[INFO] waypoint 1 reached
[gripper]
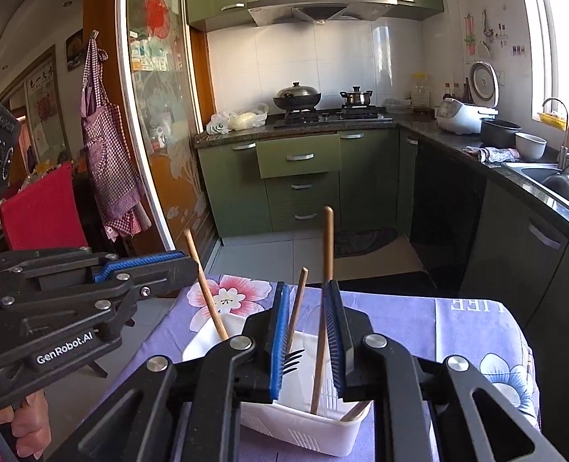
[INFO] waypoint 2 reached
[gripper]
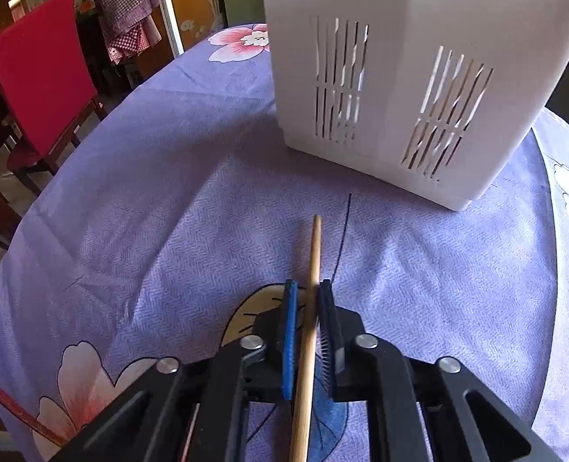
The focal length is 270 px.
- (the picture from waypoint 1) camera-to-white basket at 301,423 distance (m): 0.15
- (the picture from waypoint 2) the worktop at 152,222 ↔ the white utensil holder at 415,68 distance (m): 0.17
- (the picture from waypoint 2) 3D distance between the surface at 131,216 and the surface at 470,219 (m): 0.22
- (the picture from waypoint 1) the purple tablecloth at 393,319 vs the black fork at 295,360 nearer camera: black fork
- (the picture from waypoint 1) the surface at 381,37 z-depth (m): 1.62
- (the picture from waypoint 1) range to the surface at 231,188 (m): 1.73
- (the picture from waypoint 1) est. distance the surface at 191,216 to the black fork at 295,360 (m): 1.50
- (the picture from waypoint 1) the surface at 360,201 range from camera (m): 1.72
